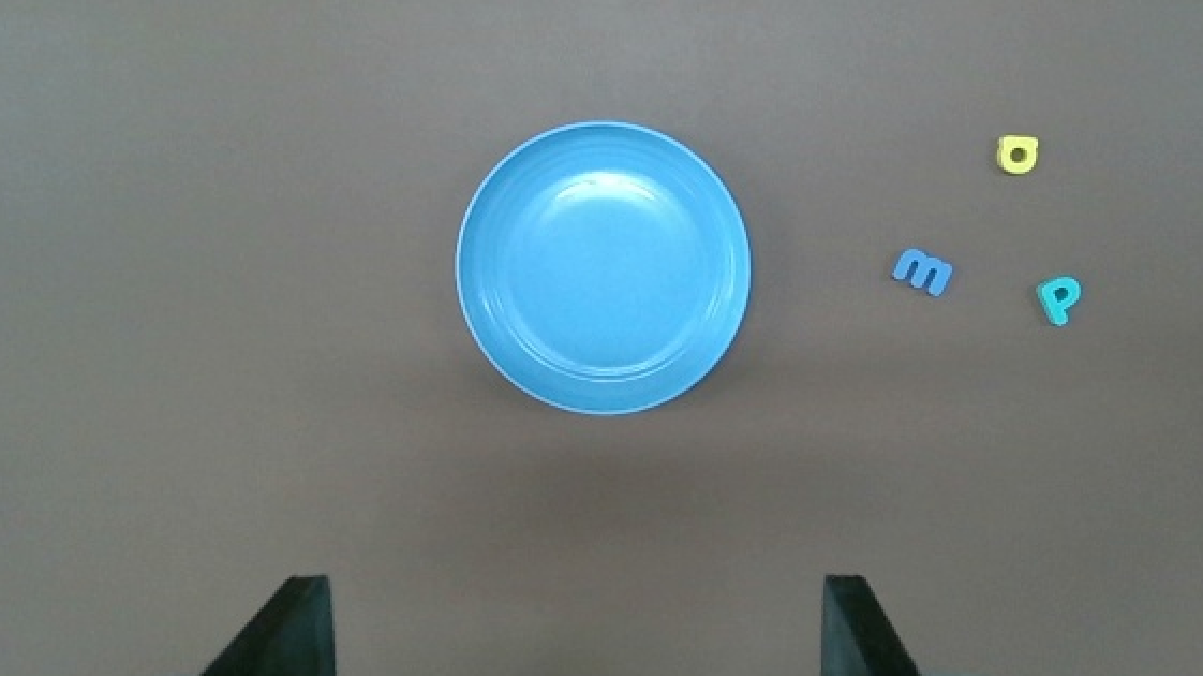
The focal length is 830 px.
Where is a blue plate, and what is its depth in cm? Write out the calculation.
Position in the image: (605, 250)
Endpoints: (457, 268), (749, 268)
Size in pixels = 749 − 457 = 292 px
Physical size ≈ 19.5 cm
Depth = focal length × physical size / size in pixels = 830 × 19.5 / 292 = 55.4 cm
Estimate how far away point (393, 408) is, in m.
0.599
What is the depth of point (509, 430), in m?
0.598
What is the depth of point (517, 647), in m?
0.619
